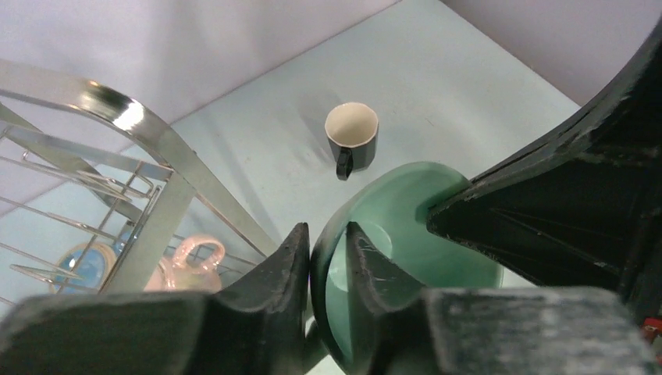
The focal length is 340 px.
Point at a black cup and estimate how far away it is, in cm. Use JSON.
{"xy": [352, 121], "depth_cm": 54.5}
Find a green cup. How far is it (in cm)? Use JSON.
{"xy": [389, 206], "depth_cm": 16.8}
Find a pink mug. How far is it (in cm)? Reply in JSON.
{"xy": [176, 276], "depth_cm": 39.6}
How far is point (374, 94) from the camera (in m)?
0.686
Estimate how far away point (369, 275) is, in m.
0.087
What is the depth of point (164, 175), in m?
0.220
